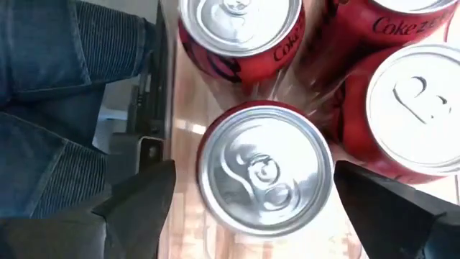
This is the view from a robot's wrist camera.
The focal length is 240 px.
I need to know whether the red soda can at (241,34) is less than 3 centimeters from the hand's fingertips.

no

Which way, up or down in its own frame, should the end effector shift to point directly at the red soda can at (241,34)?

up

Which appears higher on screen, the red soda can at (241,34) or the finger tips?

the red soda can at (241,34)

